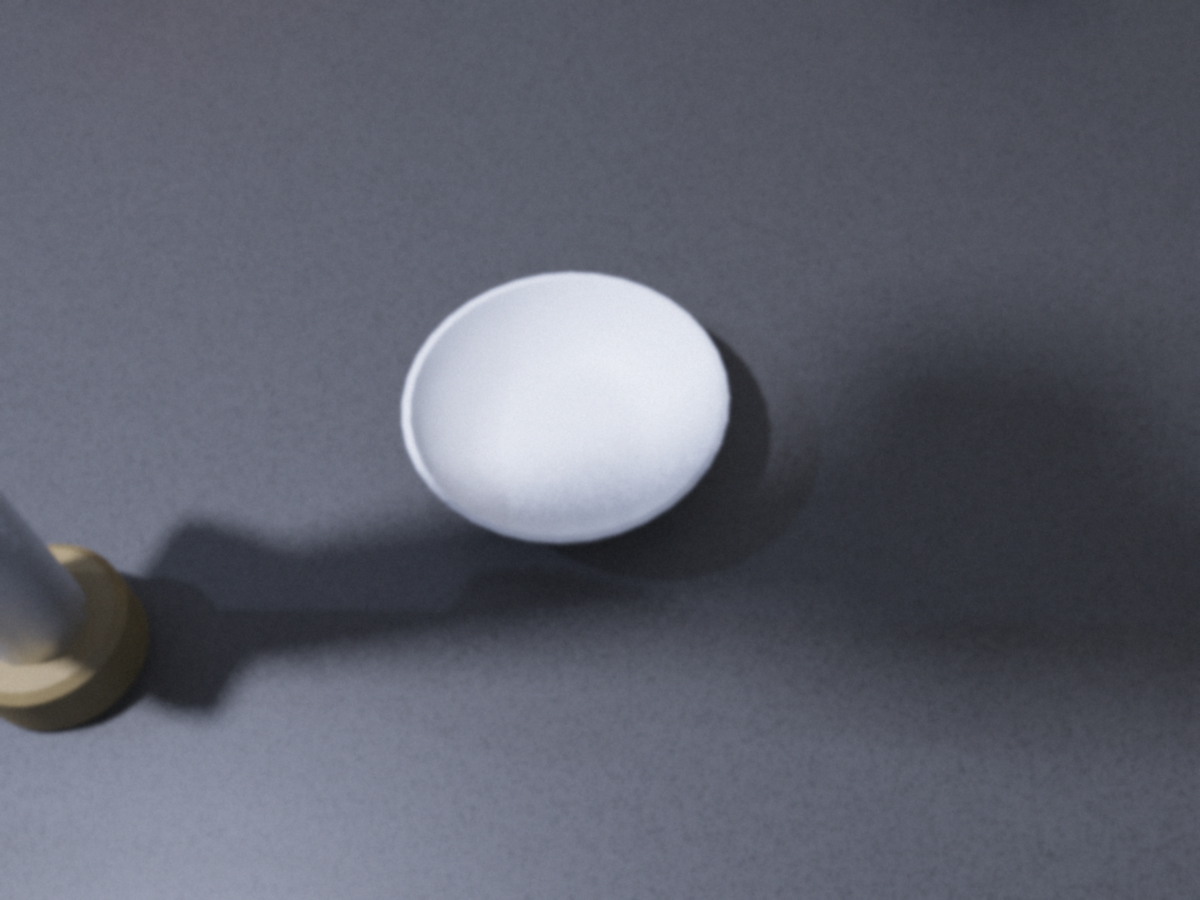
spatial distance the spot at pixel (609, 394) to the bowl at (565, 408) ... 0.022 metres
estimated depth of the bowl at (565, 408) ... 0.624 metres
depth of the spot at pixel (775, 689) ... 0.547 metres
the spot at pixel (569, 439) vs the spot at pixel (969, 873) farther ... the spot at pixel (569, 439)
